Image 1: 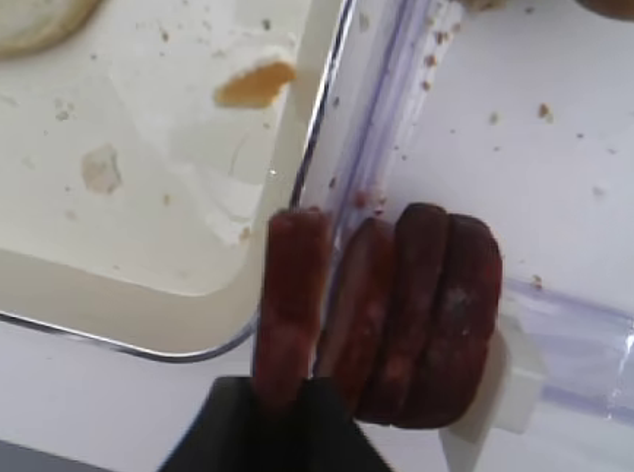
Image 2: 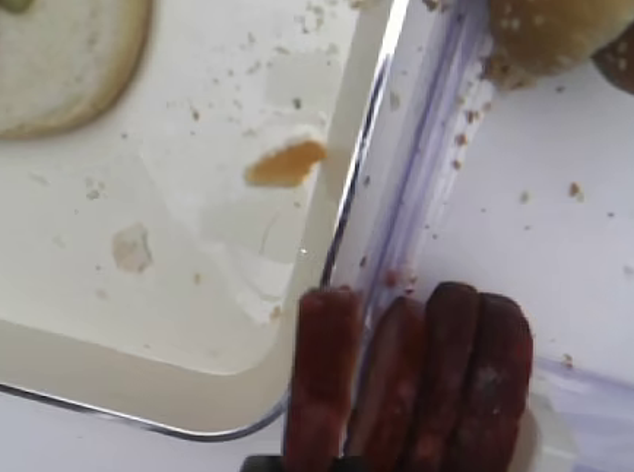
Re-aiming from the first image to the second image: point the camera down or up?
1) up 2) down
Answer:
1) up
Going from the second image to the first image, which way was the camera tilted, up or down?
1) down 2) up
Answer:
1) down
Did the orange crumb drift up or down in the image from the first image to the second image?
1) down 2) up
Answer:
1) down
